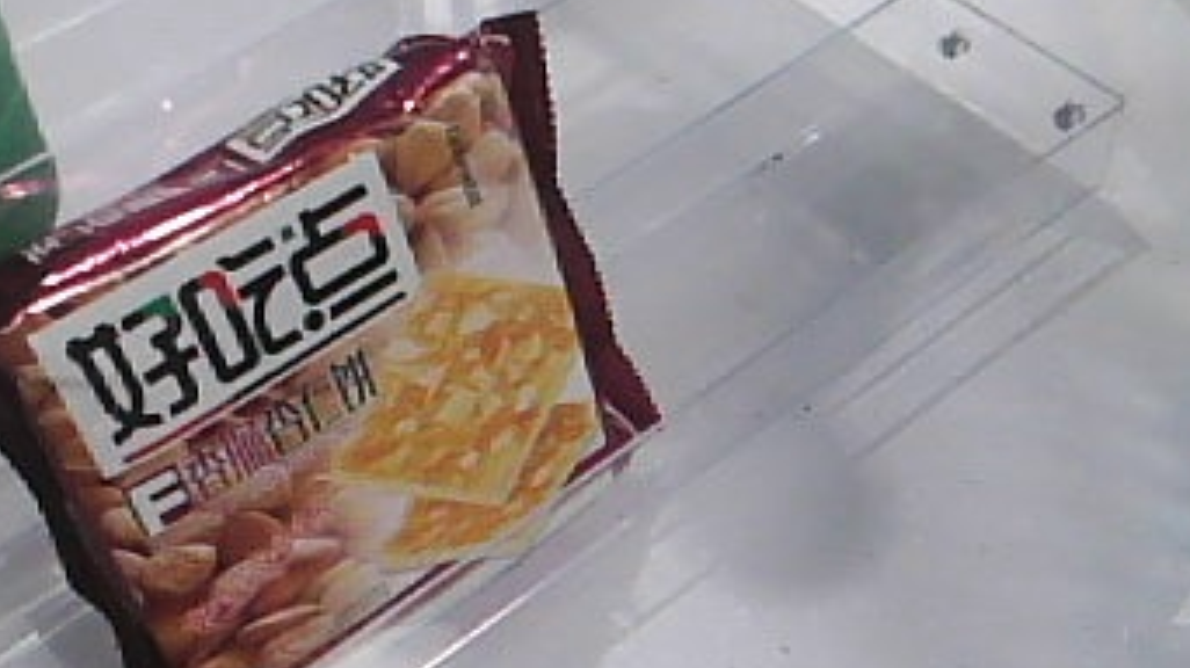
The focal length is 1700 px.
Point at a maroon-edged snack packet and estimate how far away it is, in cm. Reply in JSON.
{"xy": [300, 380], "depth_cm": 35.7}
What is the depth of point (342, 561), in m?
0.385
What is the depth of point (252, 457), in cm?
35.7
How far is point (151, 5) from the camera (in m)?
0.571
